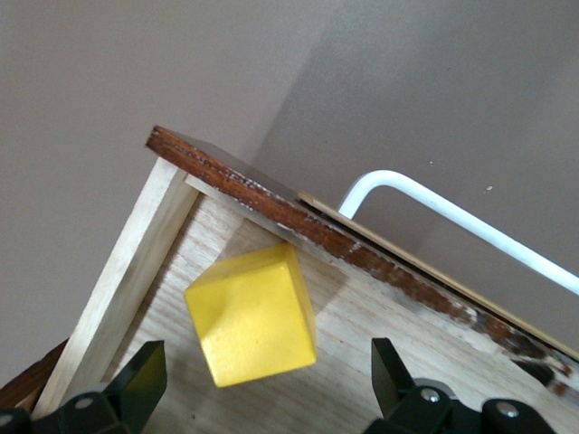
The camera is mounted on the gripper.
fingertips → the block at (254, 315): 2.4 centimeters
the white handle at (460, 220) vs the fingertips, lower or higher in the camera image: higher
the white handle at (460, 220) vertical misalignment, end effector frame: up by 5.9 centimeters
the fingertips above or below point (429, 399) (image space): above
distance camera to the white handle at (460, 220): 16.2 centimeters
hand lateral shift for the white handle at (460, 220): right by 8.9 centimeters
